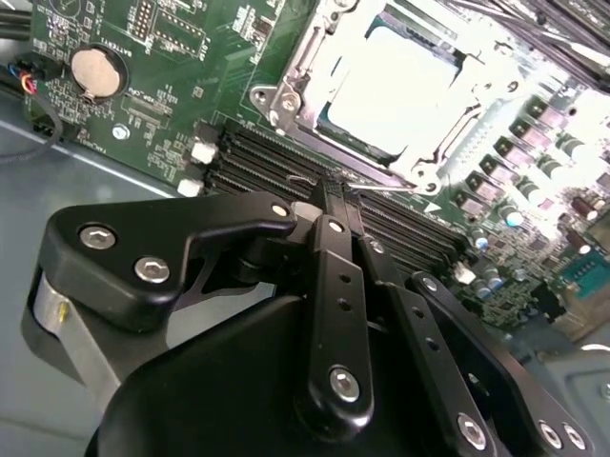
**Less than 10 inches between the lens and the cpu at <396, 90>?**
yes

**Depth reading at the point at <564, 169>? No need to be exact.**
7 inches

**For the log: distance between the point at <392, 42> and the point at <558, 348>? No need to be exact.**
7 inches

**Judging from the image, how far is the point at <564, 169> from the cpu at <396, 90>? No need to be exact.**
4 inches

